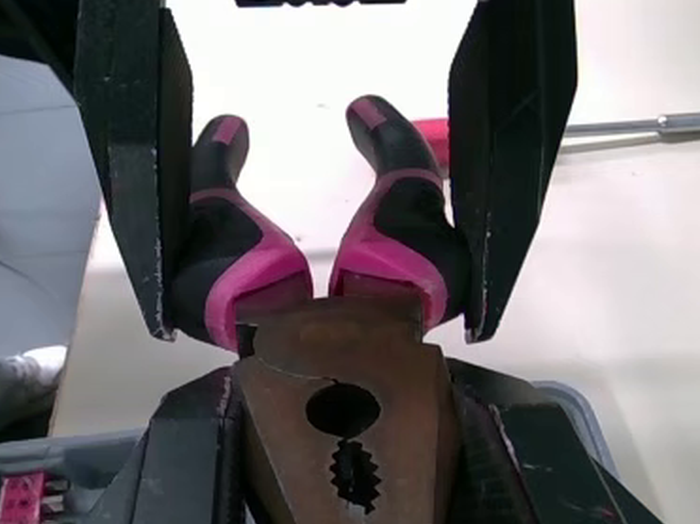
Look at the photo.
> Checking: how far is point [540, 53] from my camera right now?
Estimated at 11.2 centimetres.
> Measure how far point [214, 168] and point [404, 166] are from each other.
approx 3.5 centimetres
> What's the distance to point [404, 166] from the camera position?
I'd estimate 14.0 centimetres.
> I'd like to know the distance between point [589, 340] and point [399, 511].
24.6 centimetres
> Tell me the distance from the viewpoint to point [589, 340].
Close to 30.0 centimetres.
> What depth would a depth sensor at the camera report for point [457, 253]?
Its depth is about 11.4 centimetres.
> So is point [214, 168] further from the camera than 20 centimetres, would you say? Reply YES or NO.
NO
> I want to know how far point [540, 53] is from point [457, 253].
Just about 3.1 centimetres.
